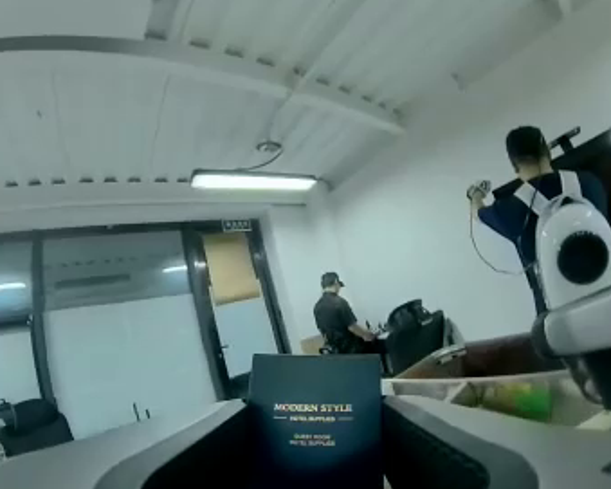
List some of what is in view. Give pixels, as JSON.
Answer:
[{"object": "box", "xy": [314, 455]}]

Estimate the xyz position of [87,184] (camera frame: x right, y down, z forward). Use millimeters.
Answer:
(-2121, -603, 2257)

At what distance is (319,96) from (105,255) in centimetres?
259.4

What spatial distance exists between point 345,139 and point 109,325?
317.5cm

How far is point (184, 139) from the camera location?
226.8 centimetres

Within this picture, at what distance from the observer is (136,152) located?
7.141 ft

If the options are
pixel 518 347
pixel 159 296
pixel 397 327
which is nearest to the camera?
pixel 518 347

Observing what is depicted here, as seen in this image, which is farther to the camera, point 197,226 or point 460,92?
point 197,226

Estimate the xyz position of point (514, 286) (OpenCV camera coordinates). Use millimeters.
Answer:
(1832, 344, 1993)

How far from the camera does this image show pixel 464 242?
239.1cm

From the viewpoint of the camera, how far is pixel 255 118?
2.298 m

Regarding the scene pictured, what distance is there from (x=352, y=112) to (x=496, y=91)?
1416 mm

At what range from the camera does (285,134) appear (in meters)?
2.640

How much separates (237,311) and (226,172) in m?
1.607

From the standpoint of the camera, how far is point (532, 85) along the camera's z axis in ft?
5.915

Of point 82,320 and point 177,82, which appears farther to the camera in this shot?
point 82,320

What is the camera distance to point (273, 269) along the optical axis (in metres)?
3.385

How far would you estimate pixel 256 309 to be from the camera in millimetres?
3178
